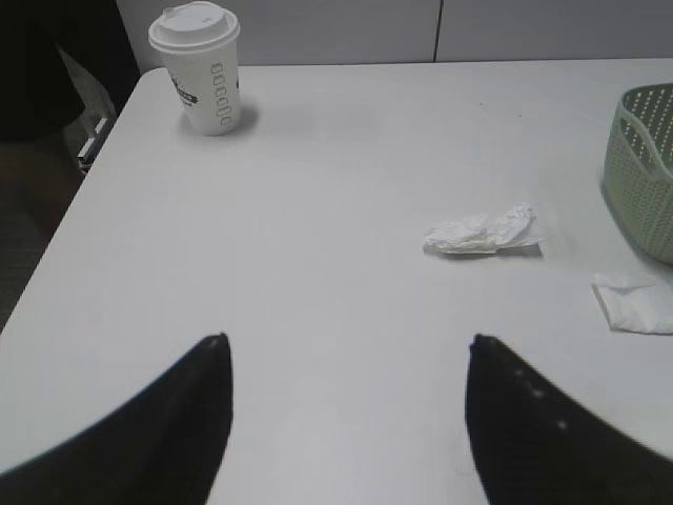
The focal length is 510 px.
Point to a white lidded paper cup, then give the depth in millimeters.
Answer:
[199, 67], 514 millimeters

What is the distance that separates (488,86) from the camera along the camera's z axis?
25.94 inches

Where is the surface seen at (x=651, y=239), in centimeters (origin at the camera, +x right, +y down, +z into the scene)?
(25.6, 0.1, 42.8)

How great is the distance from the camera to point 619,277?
1.437ft

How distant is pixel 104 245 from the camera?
1.555ft

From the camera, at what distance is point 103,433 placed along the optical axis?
78 millimetres

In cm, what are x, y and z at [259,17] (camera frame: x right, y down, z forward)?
(-10.1, -27.6, 65.1)

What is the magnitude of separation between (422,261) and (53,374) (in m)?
0.305

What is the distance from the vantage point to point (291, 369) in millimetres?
386

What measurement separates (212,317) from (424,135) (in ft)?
1.046

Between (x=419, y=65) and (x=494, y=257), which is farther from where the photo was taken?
(x=419, y=65)

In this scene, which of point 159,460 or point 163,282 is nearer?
point 159,460

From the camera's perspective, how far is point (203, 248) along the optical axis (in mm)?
470

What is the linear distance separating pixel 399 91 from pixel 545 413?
60.9 centimetres

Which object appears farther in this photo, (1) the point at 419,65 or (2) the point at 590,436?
(1) the point at 419,65

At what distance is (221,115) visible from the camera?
57.0 centimetres

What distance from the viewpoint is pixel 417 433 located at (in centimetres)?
35.1
